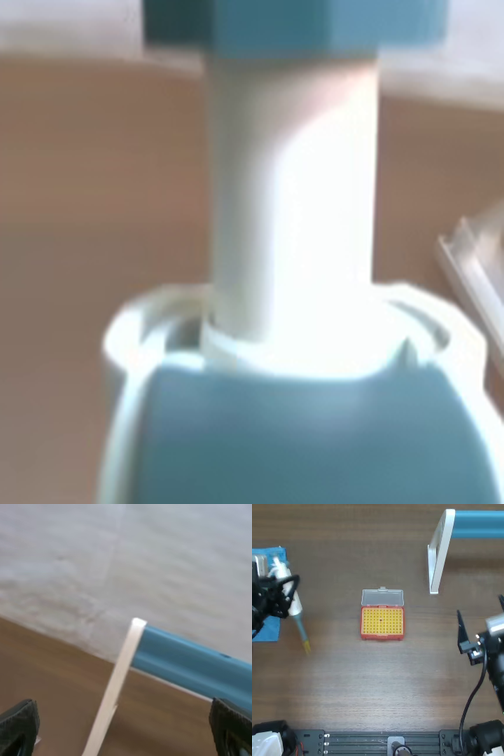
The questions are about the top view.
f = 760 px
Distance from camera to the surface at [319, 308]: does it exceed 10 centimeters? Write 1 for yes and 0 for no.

0

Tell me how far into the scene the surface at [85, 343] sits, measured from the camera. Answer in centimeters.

40.0 centimeters

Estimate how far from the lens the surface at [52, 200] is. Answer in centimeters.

45.2 centimeters

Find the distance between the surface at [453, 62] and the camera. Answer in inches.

26.9 inches

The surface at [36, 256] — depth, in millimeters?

422 millimeters

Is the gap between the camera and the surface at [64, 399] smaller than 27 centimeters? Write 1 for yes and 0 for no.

0

